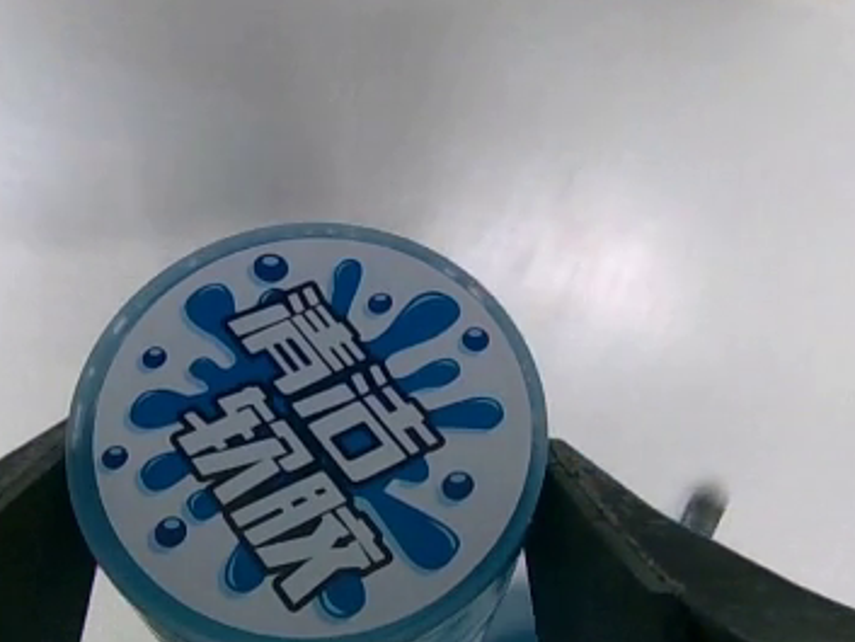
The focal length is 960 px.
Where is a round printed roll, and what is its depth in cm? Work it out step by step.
Position in the image: (306, 432)
Endpoints: (88, 362), (511, 566)
Apparent size = √((511 − 88)² + (566 − 362)²) = 470 px
True size ≈ 6.1 cm
Distance from the camera = focal length × true size / apparent size = 960 × 6.1 / 470 = 12.5 cm
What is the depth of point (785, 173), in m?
0.237
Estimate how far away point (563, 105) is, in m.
0.216
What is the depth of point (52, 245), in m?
0.215
